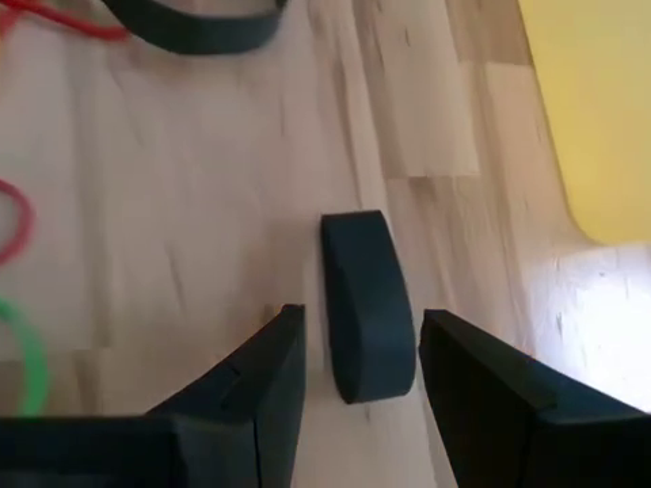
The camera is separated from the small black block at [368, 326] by 11.7 cm.
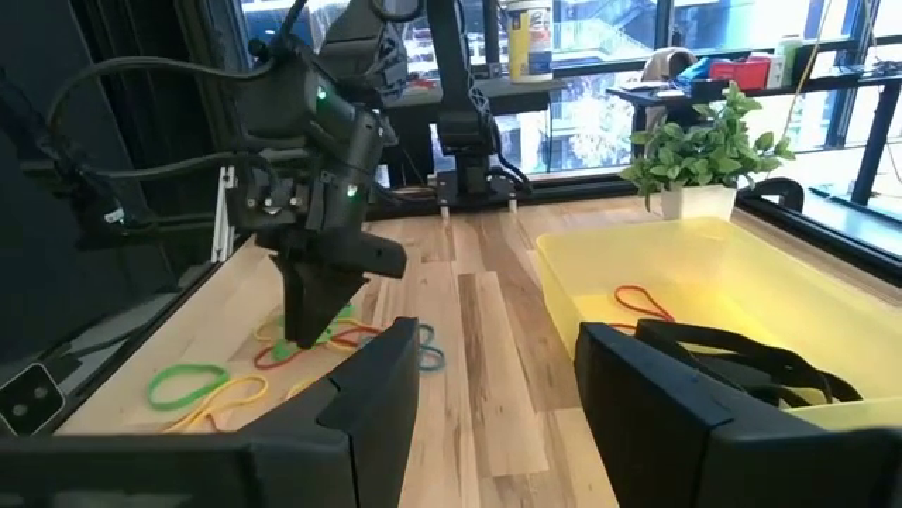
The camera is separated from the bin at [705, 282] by 45.3 cm.
